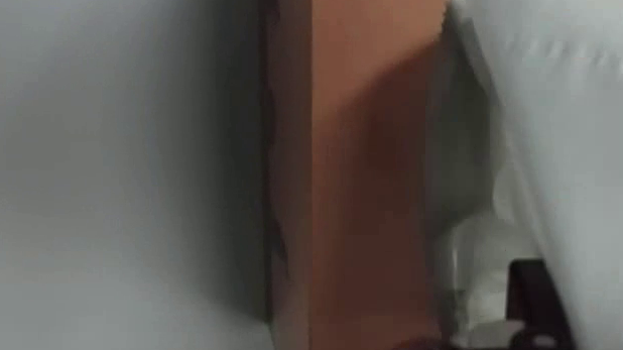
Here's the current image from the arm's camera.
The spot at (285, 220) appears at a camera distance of 0.284 m.
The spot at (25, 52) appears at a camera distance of 0.316 m.
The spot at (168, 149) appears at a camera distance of 0.337 m.
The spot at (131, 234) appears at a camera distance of 0.344 m.
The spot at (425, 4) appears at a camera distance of 0.217 m.
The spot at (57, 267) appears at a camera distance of 0.343 m.
